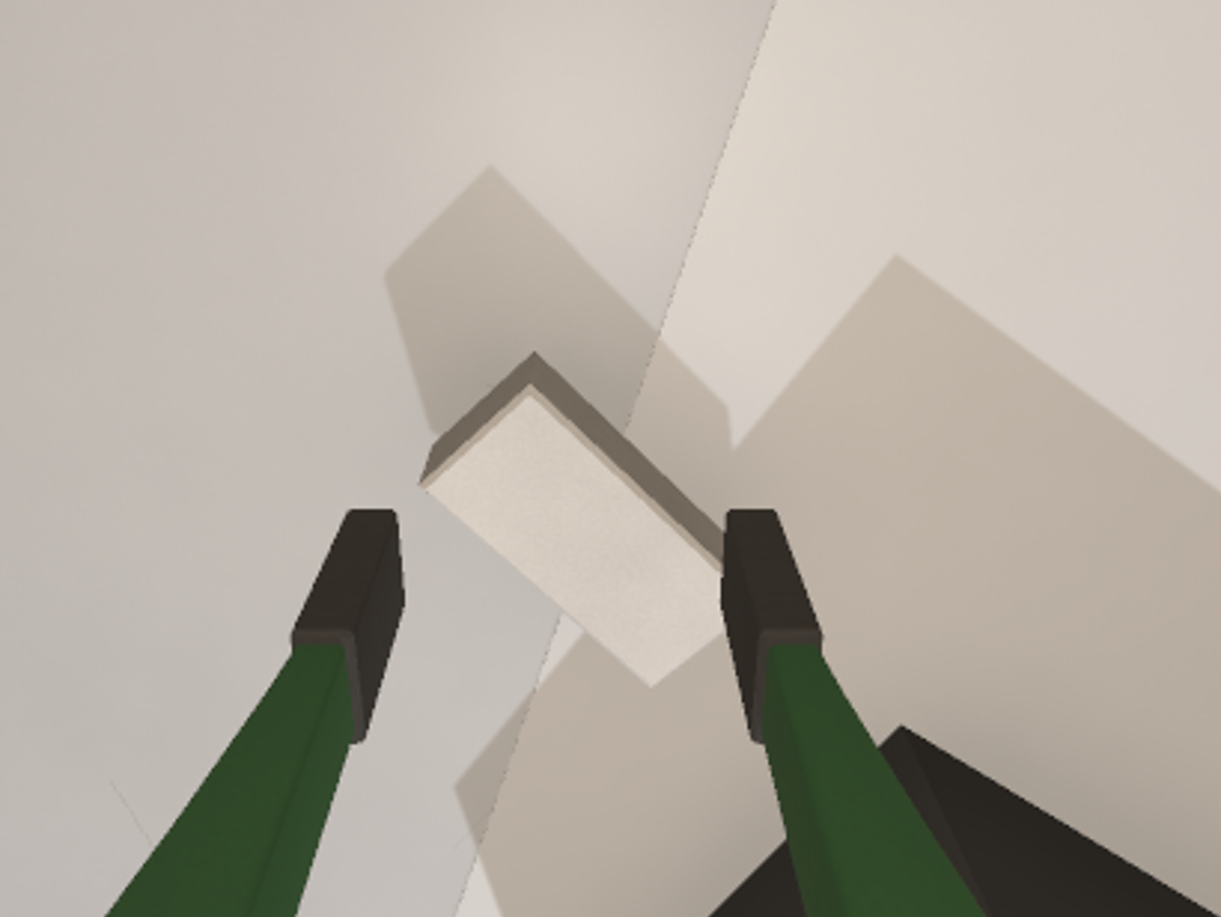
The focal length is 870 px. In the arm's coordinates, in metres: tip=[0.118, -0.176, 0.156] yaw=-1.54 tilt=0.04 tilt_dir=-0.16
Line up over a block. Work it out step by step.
Block: pixel (582, 519)
Spot straight below the gripper: (567, 357)
Gap right in the picture ≈ 0.002 m
Gap up in the picture ≈ -0.025 m
Picture right, in the arm's axes = (cos(yaw), sin(yaw)) = (cos(-1.54), sin(-1.54)) = (0.031, -1.000)
Picture up, in the arm's axes = (-sin(yaw), cos(yaw)) = (1.000, 0.031)
Move = gap right × picture right + gap up × picture up = 0.002 × (0.031, -1.000) + (-0.025) × (1.000, 0.031) = (-0.025, -0.003) m
Target = tip + move = (0.118, -0.176) + (-0.025, -0.003) = (0.093, -0.179) m
Distance to move = √((-0.025)² + (-0.003)²) = 0.025 m
Lined up before the move (within 0.02 m)? 0.025 ≥ 0.02, so no
